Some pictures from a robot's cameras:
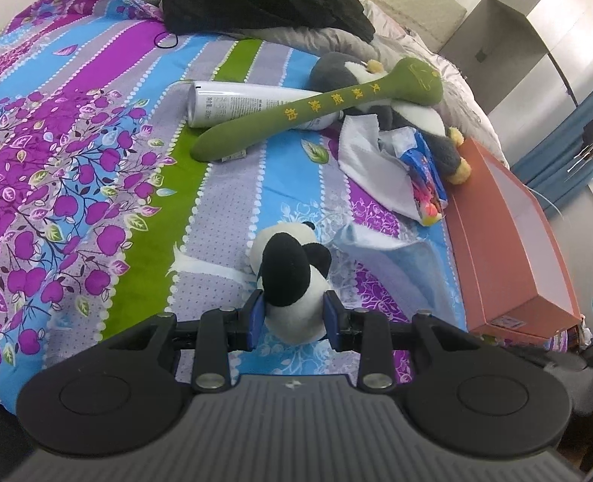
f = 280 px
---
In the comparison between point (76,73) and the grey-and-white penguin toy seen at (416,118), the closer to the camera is point (76,73).
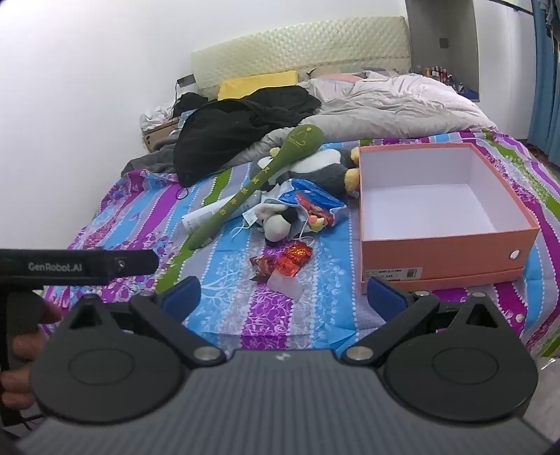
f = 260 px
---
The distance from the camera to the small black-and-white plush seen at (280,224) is 20.7 in.
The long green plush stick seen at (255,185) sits 24.7 in from the camera.
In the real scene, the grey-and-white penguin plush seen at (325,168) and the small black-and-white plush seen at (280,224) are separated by 7.0 in, point to point.
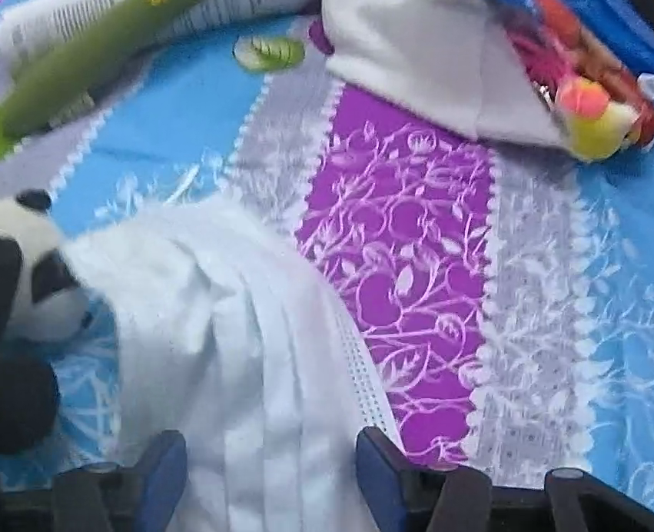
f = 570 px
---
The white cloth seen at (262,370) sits 5.6 in from the camera.
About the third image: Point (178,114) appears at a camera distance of 11.1 in.
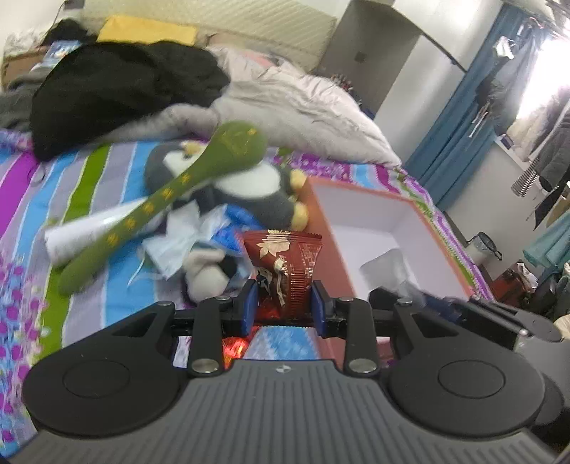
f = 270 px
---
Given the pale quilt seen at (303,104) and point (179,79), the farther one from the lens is the pale quilt seen at (303,104).
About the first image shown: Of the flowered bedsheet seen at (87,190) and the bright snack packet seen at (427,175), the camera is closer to the flowered bedsheet.
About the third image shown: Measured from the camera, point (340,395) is 5.7 in away.
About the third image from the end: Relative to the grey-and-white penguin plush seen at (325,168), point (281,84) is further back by 45.7 in.
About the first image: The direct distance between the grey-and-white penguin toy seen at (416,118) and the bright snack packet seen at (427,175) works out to 4.8 in.
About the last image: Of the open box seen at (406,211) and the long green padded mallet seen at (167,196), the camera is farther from the open box.
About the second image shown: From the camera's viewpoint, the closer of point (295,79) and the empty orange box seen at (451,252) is the empty orange box seen at (451,252).
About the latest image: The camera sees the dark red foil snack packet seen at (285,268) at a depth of 5.6 in.
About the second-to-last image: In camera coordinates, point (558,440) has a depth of 6.4 in.
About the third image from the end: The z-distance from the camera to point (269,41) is 67.6 in.
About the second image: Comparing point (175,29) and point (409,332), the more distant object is point (175,29).
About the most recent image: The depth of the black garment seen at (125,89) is 17.8 in.
